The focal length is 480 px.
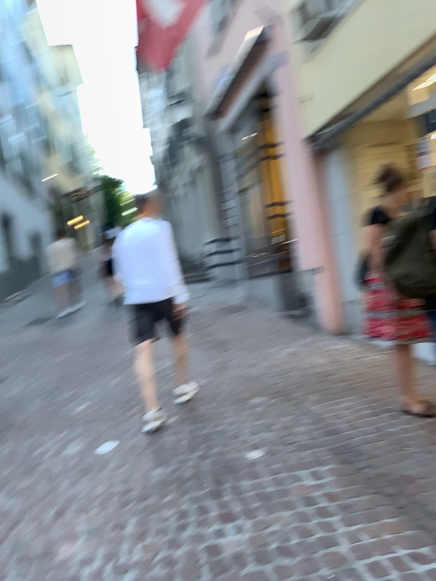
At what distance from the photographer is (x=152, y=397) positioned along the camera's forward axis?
3838 millimetres

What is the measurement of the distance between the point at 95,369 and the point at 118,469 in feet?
6.19

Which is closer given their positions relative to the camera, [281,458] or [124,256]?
[281,458]

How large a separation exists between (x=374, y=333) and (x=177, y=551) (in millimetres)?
1954

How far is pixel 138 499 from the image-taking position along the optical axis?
8.61ft

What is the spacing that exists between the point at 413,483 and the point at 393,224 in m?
1.41

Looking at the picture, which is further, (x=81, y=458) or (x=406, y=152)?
(x=406, y=152)

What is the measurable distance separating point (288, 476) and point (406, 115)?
321 cm

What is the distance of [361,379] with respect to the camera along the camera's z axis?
4102mm

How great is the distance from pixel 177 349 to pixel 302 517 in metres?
2.17

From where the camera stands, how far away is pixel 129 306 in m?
3.67

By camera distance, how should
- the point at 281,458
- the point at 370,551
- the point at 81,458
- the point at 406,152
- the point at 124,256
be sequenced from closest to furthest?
the point at 370,551
the point at 281,458
the point at 81,458
the point at 124,256
the point at 406,152

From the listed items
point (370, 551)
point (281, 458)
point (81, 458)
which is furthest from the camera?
point (81, 458)

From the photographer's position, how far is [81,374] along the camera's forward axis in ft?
15.4

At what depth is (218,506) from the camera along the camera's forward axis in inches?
97.6

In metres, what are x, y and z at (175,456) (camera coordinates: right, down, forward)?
(-0.27, 1.10, 3.09)

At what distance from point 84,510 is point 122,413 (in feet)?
4.38

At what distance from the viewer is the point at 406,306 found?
3.23m

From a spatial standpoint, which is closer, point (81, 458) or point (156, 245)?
point (81, 458)

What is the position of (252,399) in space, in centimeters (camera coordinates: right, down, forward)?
(29, 95, 399)

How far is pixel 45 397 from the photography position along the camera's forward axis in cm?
431

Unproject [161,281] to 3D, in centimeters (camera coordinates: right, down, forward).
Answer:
(-43, -2, 373)

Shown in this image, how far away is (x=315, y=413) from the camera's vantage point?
3586 millimetres
